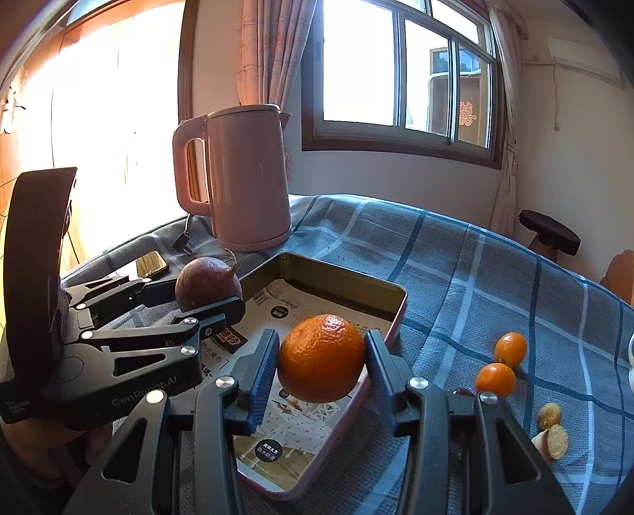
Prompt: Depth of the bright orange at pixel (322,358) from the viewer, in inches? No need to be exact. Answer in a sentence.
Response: The z-distance from the camera to the bright orange at pixel (322,358) is 4 in.

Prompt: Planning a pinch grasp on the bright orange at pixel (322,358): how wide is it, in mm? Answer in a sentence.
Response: The true width of the bright orange at pixel (322,358) is 39 mm.

